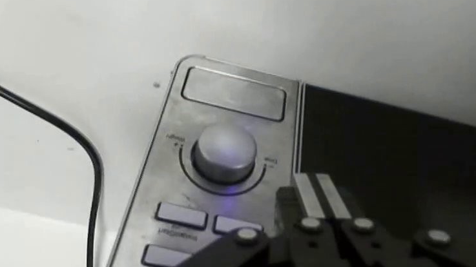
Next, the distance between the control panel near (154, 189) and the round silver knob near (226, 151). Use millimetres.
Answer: I'd say 40 mm.
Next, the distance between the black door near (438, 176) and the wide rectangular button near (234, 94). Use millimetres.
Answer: I'd say 124 mm.
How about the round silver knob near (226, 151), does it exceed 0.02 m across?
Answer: Yes.
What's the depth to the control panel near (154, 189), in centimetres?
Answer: About 20.9 cm from the camera.
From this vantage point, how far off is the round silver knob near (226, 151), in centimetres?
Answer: Looks like 21.7 cm.
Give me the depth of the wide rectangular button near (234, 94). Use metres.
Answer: It's roughly 0.255 m from the lens.
